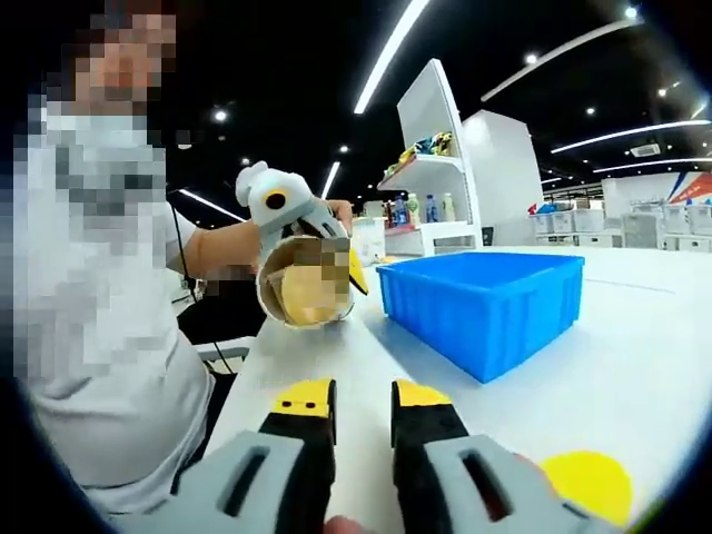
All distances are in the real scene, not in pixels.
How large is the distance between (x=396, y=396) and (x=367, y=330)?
211mm

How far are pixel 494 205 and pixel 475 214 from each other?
1732mm

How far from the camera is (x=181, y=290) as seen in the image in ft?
16.06

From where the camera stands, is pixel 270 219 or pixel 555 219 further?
pixel 555 219

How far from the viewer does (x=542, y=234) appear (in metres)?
2.08

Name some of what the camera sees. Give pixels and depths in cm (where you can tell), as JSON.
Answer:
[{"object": "white table", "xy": [656, 367]}, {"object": "blue box", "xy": [490, 300], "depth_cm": 12.7}]

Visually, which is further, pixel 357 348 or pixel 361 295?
pixel 361 295

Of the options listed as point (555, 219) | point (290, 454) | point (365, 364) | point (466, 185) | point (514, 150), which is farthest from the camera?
point (514, 150)

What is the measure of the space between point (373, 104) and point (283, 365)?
136.70 inches

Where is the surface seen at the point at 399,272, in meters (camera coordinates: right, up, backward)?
(0.034, -0.003, -0.250)

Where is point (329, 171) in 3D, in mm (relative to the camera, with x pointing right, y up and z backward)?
(-854, 2157, -4860)

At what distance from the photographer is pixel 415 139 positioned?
1.58 metres

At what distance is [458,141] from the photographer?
3.691ft

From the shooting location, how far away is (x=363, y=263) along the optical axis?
114.8 centimetres

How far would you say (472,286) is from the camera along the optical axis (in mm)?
144

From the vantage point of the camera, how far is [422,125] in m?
1.44

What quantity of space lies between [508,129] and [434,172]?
236.7 cm

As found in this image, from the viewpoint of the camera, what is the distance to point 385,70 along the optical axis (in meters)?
1.63
